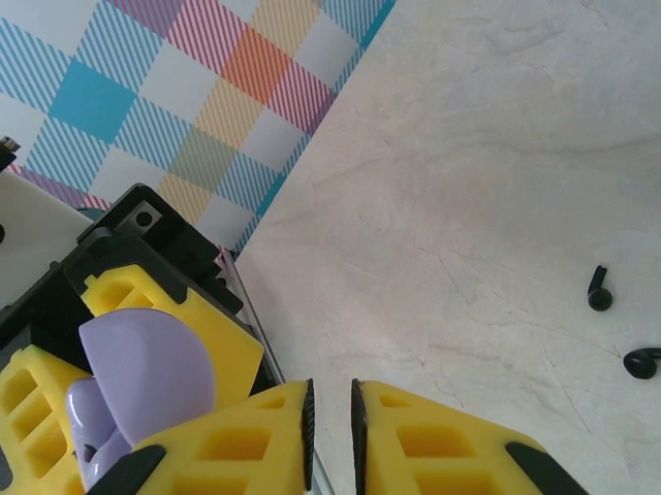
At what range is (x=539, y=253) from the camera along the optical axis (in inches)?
12.31

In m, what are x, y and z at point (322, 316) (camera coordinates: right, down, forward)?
(-0.003, 0.080, 0.485)

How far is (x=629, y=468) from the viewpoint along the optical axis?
22.9 centimetres

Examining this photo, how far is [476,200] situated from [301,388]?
33.4 cm

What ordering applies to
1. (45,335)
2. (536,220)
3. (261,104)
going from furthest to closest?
(261,104)
(536,220)
(45,335)

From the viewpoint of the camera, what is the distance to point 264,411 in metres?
0.073

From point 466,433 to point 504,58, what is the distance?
17.48 inches

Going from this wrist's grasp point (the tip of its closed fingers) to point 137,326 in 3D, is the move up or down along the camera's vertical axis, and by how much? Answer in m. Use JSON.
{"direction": "up", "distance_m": 0.019}

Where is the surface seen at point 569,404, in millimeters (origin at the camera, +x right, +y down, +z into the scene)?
(159, 102, 262)

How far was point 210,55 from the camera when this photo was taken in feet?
1.999

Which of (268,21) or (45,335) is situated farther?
(268,21)

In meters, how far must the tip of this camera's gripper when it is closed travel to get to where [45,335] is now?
0.105

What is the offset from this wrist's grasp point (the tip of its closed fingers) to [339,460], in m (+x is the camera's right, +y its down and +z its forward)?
(0.012, 0.168, 0.294)

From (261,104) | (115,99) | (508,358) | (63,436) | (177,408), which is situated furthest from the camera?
(261,104)

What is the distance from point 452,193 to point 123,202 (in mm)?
319

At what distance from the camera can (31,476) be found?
10.0 cm

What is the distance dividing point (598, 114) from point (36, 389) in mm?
387

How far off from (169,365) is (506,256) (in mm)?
309

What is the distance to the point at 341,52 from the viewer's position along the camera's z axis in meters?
0.688

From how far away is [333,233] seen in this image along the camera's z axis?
529 mm

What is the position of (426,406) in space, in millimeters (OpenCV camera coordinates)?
(18, 29, 74)

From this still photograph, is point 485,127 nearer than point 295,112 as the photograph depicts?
Yes

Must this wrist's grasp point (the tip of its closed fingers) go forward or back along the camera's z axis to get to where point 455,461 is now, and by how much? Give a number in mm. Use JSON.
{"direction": "back", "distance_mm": 36}

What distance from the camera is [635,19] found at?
12.66 inches

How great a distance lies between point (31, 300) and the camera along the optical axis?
0.138 m

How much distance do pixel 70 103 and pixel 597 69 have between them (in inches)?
24.81

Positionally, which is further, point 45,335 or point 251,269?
point 251,269
